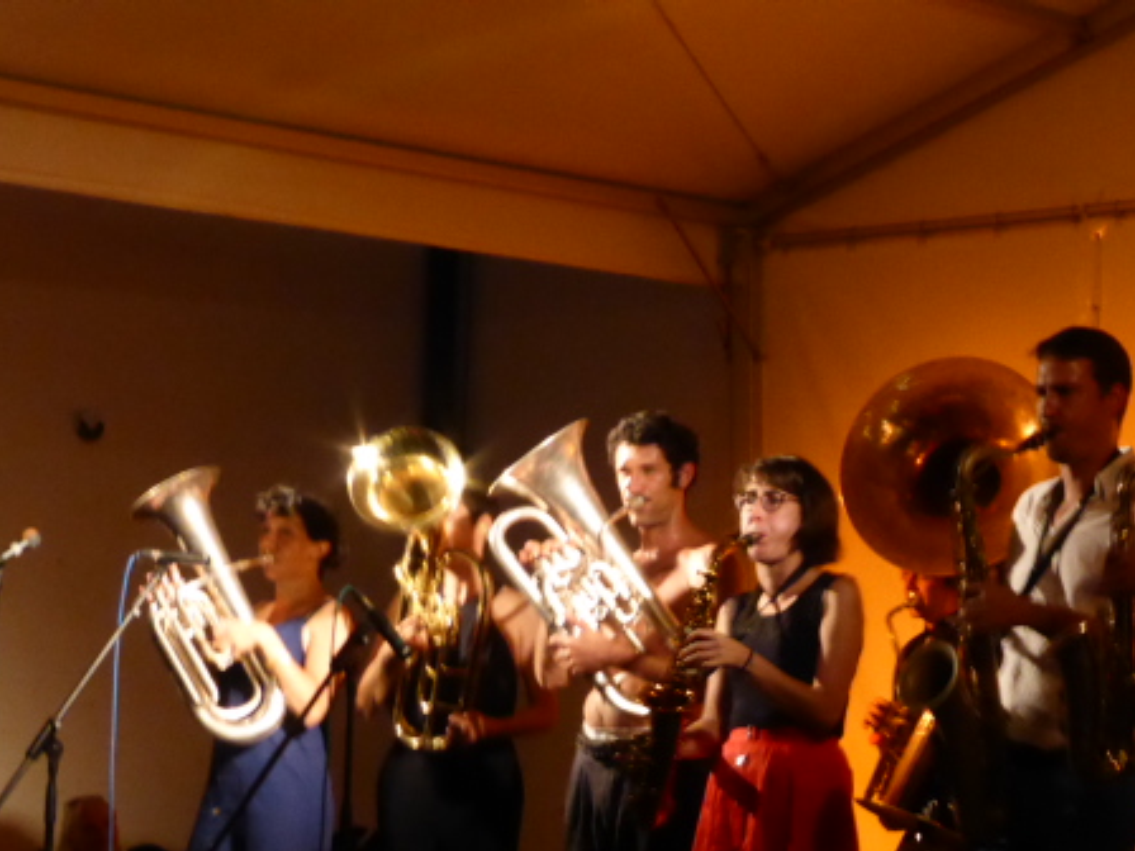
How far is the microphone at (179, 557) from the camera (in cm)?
735.0
